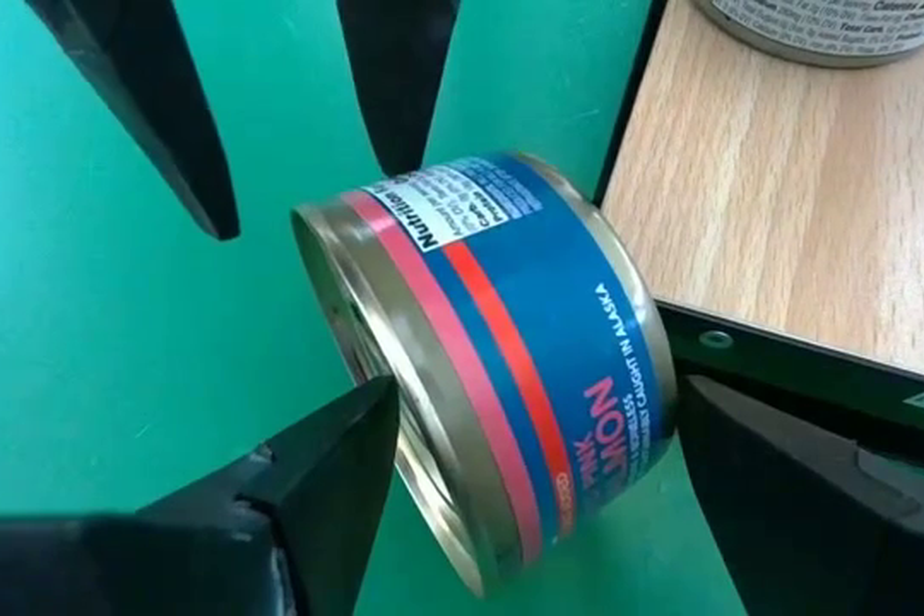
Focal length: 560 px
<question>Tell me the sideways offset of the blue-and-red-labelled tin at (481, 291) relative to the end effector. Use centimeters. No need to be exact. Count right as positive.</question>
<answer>-1</answer>
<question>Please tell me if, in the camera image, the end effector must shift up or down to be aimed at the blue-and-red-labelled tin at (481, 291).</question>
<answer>up</answer>
